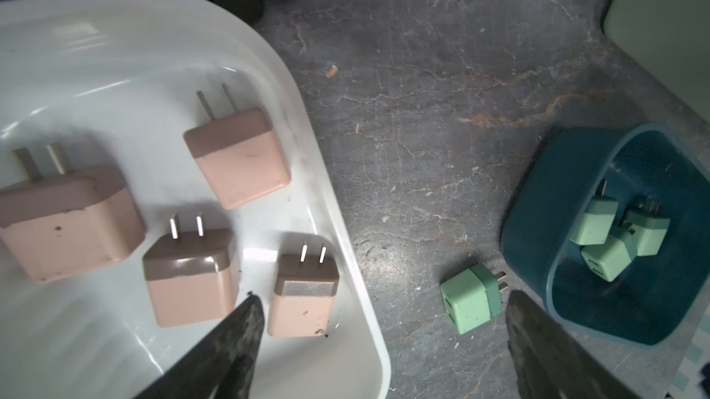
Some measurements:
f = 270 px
Q1. how to center the jaws on the white tray @ (x=106, y=56)? left or right, up or down, how much
(Unit: inches) A rough figure will do.
A1. Jog 5 in left and 3 in up.

Q2. How much farther forward along the gripper's pointing direction is the white tray @ (x=106, y=56) than the fingertips in inches? A rough figure will do.
A2. Close to 3 in.

